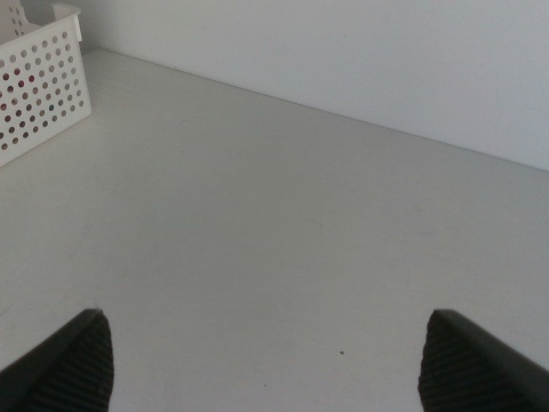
In this photo, of the bench near column 253, row 230 and the point at column 261, row 50, the more distant one is the point at column 261, row 50.
In this photo, of the point at column 289, row 354 and the point at column 143, row 256, the more distant one is the point at column 143, row 256.
In this photo, of the point at column 248, row 340 and the point at column 435, row 246, the more distant one is the point at column 435, row 246.
